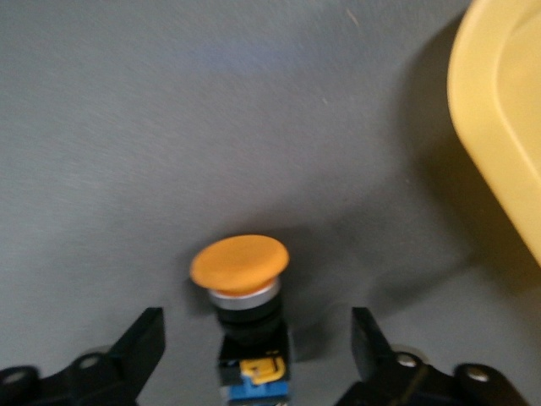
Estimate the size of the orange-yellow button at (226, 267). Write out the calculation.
Actual size ≈ 3.8 cm
Edge pixels: (191, 273), (288, 257)
Apparent size = √((288 - 191)² + (273 - 257)²) = 98 px
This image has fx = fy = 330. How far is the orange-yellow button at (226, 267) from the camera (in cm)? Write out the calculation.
Distance from the camera = focal length × actual size / apparent size = 330 × 3.8 / 98 = 12.8 cm
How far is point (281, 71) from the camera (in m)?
0.129
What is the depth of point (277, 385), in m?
0.134
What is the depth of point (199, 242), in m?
0.151
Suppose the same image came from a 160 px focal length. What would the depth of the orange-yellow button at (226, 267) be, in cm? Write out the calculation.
Distance from the camera = focal length × actual size / apparent size = 160 × 3.8 / 98 = 6.2 cm
